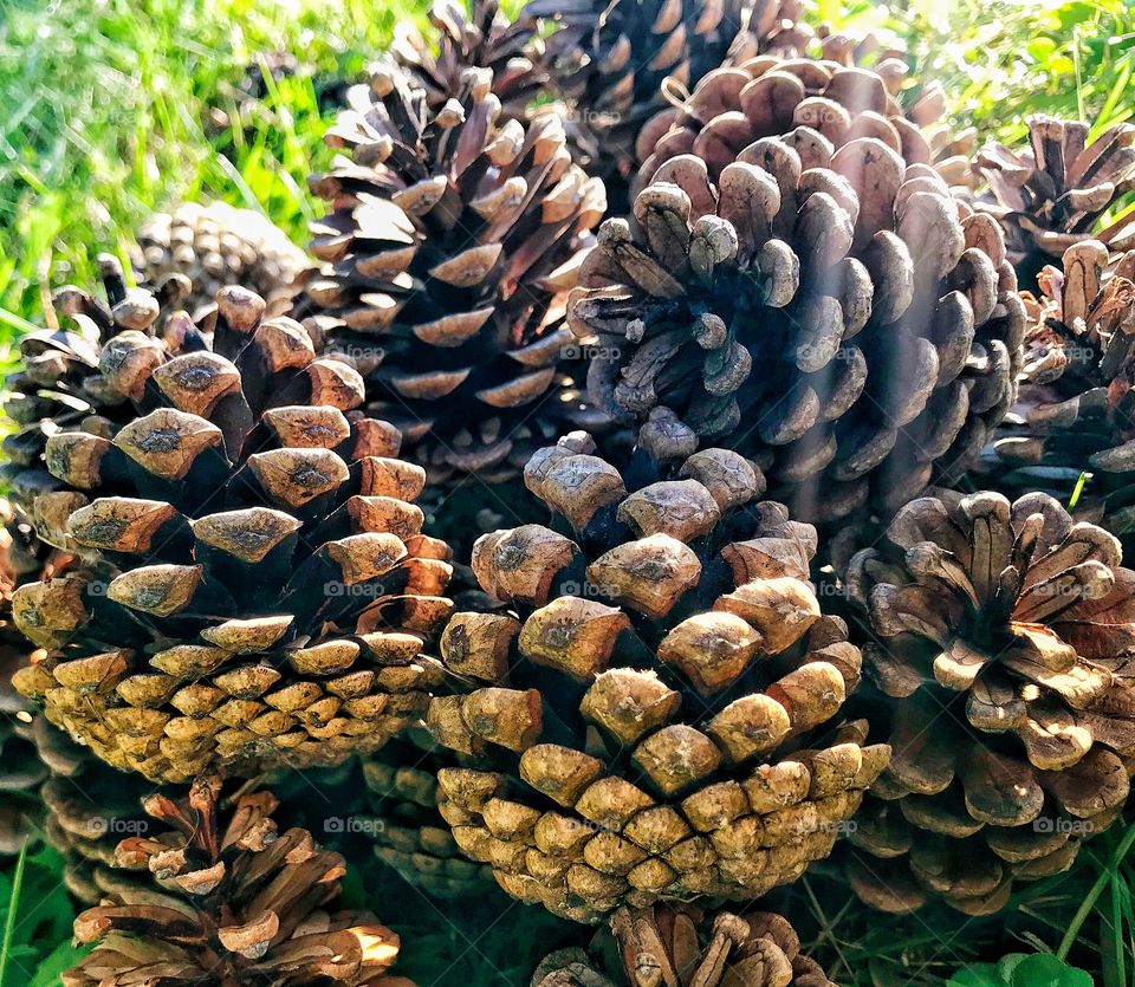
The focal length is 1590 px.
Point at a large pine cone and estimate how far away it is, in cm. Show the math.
Position in the image: (233, 558)
Edge pixels: (229, 764), (237, 289)
Span in pixels = √((237 − 229)² + (764 − 289)²) = 475 px
Actual span ≈ 9.5 cm
Depth = focal length × actual span / span in pixels = 1590 × 9.5 / 475 = 31.8 cm
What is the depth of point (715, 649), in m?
0.278
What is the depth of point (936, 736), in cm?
31.3
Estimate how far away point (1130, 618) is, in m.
0.310
